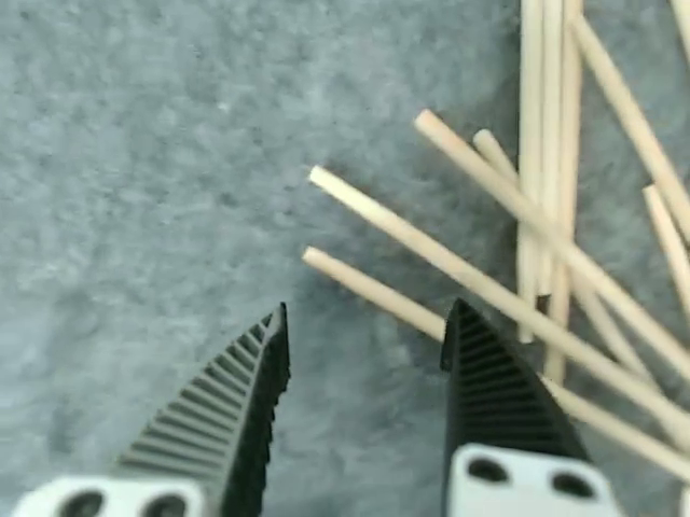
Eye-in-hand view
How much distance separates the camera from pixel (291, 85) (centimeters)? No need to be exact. 13 centimeters, roughly.
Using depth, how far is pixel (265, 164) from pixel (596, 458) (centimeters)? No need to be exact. About 13 centimeters, straight-line.
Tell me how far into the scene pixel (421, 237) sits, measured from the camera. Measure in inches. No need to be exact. The depth is 5 inches.
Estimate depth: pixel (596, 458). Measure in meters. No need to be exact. The camera is 0.15 meters from pixel (596, 458).
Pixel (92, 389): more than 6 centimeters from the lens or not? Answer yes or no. Yes.
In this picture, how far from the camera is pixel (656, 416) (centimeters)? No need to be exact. The camera is 15 centimeters from pixel (656, 416).
